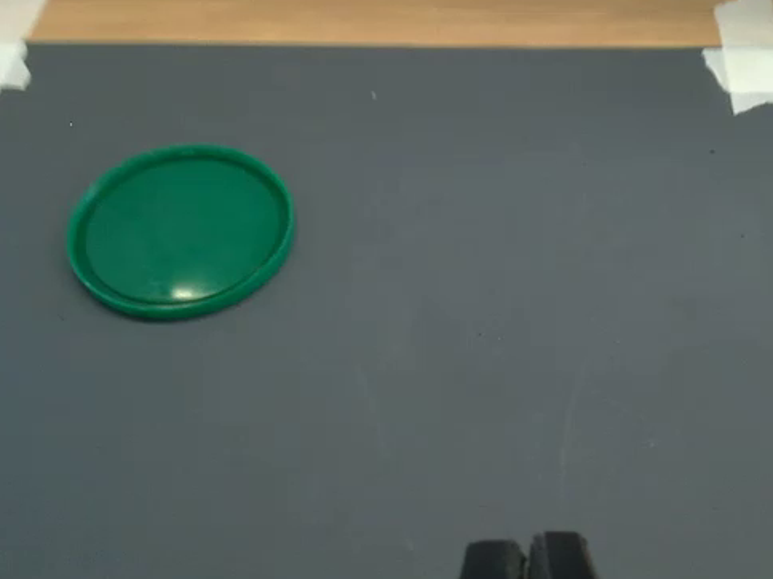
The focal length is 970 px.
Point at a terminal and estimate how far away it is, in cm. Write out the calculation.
Pixel: (182, 232)
Endpoints: (67, 232), (294, 232)
Size in pixels = 294 - 67 = 227 px
Physical size: about 8.8 cm
Depth = focal length * physical size / size in pixels = 970 * 8.8 / 227 = 37.6 cm
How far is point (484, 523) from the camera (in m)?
0.325
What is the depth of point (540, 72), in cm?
44.7
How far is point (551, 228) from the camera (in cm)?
39.6
